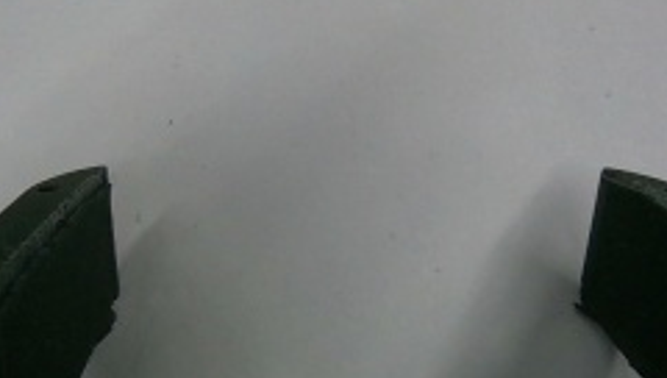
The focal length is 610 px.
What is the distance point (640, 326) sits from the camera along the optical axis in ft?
0.271

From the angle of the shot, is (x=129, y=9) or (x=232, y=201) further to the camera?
(x=129, y=9)

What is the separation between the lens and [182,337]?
8.9 centimetres

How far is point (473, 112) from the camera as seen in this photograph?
11.2 centimetres

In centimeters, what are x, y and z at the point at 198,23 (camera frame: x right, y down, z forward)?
(-3.0, -3.6, 12.9)

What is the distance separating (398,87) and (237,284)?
0.048 meters

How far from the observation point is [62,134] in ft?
0.337

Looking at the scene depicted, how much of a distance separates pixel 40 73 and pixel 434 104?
2.93 inches

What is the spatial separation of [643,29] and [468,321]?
0.080 m

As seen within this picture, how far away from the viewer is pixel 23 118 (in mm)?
104

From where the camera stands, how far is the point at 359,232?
0.320 ft

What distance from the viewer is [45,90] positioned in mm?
108

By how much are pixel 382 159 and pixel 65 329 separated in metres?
0.056

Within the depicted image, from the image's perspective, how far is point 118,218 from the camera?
9.7cm

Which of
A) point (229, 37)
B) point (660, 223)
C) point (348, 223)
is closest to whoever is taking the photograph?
point (660, 223)

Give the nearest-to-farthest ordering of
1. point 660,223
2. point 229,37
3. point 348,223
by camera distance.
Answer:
point 660,223
point 348,223
point 229,37

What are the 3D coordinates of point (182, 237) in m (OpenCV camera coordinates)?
(-0.024, 0.008, 0.096)

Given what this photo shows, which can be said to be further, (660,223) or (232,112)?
(232,112)

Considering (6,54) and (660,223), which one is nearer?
(660,223)

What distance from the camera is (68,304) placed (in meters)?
0.074

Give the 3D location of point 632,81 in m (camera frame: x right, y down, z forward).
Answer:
(0.056, -0.020, 0.116)

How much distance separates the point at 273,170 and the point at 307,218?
10mm

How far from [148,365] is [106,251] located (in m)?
0.018
